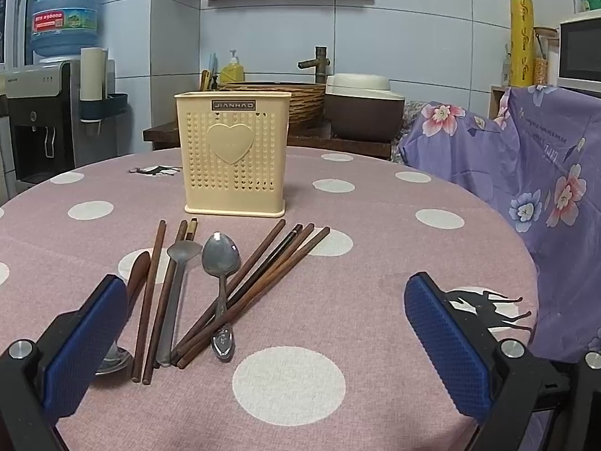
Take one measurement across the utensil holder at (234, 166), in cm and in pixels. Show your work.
Real size ≈ 13.3 cm
Edge pixels: (180, 151), (286, 154)
Size in the image = √((286 − 180)² + (154 − 151)²) = 106 px
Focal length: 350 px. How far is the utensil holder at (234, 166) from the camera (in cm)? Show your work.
Depth = focal length × real size ÷ size in the image = 350 × 13.3 ÷ 106 = 43.9 cm
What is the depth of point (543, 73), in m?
0.90
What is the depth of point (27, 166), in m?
1.03
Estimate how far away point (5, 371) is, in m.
0.05
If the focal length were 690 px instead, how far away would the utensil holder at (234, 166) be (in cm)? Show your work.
Depth = focal length × real size ÷ size in the image = 690 × 13.3 ÷ 106 = 86.6 cm
